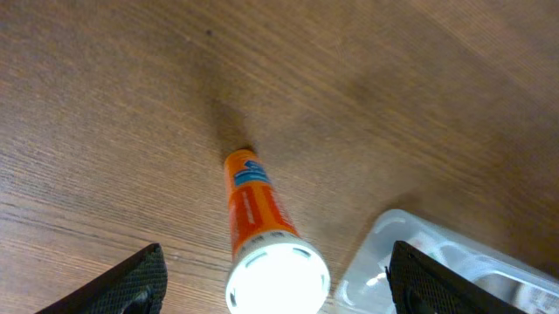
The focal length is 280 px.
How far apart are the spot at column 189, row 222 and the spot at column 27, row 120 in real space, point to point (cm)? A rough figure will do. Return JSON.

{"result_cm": 13}

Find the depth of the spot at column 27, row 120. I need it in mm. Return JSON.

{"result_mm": 185}

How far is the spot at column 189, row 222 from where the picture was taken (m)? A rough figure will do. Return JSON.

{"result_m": 0.23}

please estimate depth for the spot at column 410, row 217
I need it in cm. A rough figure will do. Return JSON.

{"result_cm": 26}

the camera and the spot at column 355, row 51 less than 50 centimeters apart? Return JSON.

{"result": true}

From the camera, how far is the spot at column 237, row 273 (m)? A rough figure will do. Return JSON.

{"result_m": 0.09}

